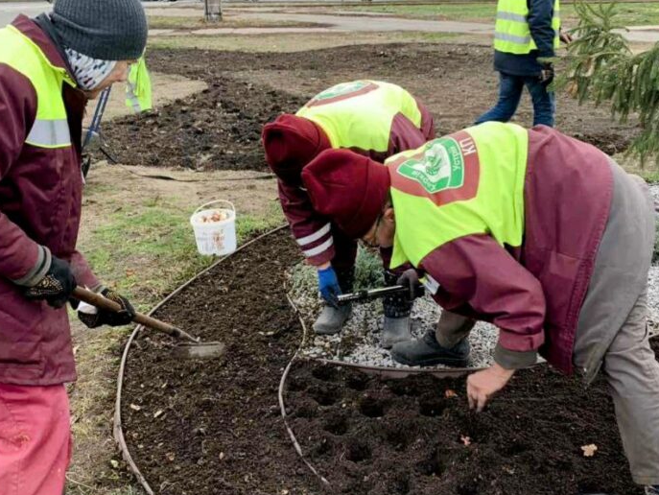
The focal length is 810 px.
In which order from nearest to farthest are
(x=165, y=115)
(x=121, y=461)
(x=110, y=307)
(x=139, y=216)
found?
1. (x=110, y=307)
2. (x=121, y=461)
3. (x=139, y=216)
4. (x=165, y=115)

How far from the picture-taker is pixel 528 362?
232cm

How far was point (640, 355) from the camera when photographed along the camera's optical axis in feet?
7.95

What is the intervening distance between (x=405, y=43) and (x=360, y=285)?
1247 cm

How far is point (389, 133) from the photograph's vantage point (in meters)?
3.52

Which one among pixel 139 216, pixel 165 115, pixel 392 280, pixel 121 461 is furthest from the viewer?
pixel 165 115

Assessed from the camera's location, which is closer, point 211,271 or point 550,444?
point 550,444

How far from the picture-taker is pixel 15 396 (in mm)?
2199

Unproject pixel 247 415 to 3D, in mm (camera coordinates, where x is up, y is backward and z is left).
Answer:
(-698, -3342, 337)

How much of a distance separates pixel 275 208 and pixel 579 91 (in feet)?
7.66

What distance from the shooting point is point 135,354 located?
3.91 metres

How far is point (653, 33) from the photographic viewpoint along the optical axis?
16.7 meters

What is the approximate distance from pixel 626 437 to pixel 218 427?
63.0 inches

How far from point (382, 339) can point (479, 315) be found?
1398 millimetres

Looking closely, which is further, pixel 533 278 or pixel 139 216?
pixel 139 216

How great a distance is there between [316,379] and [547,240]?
155cm

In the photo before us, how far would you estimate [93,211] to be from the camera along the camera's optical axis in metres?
6.14

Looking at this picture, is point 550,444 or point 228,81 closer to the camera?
point 550,444

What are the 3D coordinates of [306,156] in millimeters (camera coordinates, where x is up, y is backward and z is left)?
(365, -3292, 92)

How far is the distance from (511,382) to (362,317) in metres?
1.00

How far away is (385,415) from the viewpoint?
3.29 metres

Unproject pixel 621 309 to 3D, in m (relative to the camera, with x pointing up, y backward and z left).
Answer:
(-0.18, -2.36, -0.86)

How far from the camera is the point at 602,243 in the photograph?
235 cm
